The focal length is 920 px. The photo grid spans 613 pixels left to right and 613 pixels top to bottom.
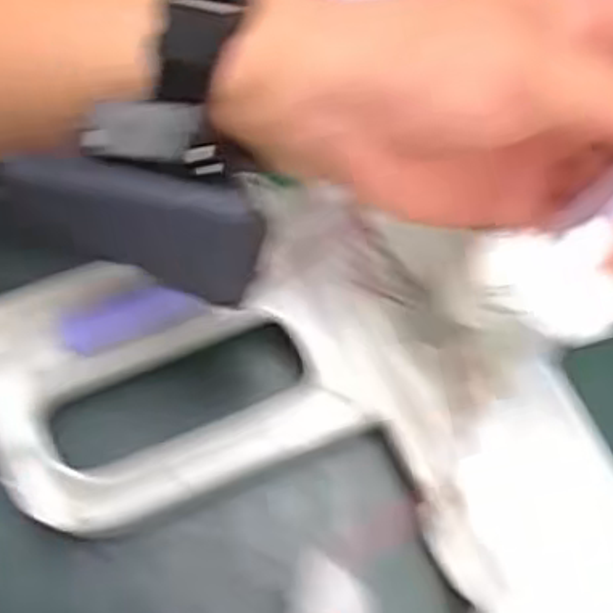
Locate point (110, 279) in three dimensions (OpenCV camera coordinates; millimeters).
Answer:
(-68, -10, 321)

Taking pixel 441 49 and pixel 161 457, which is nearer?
pixel 441 49

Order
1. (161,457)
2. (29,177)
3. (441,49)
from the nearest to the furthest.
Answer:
(441,49) → (29,177) → (161,457)

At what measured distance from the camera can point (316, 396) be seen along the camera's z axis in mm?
319

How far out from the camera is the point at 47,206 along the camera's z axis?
0.815 feet

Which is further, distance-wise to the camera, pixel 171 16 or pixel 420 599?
pixel 420 599

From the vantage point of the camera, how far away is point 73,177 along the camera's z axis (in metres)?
0.25

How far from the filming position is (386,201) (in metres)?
0.27

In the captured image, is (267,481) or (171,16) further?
(267,481)

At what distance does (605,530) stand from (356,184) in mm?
147

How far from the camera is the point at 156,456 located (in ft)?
1.01

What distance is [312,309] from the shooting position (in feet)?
1.10

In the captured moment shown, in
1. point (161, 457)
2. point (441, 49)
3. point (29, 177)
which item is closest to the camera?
point (441, 49)

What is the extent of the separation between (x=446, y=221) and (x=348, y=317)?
0.240 feet

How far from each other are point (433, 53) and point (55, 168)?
10.5 cm

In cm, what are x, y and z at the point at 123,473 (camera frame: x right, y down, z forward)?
(-6.0, 5.5, 30.5)

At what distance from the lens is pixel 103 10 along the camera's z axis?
25.9 cm

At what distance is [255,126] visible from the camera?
258 millimetres

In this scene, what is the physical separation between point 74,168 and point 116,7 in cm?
4.9

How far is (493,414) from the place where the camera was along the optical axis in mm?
320

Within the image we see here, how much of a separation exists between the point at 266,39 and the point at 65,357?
134mm

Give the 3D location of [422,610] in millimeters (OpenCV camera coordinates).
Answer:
(40, 105, 320)

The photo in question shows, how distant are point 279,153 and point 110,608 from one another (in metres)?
0.17
